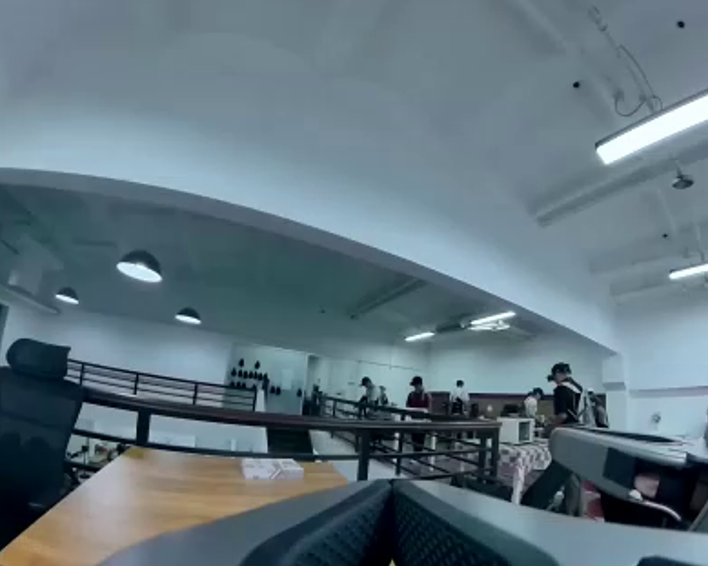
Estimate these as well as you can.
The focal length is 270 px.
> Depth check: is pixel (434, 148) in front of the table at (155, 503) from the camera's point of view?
No.
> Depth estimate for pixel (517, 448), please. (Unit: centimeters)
Around 237.6 centimeters.
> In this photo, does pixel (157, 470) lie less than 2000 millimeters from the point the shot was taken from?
Yes.
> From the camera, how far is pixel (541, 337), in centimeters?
It's 602.9 centimeters away.
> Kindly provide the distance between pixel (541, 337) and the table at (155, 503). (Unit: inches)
Roughly 304.2 inches.
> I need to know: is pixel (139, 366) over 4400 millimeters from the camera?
Yes.
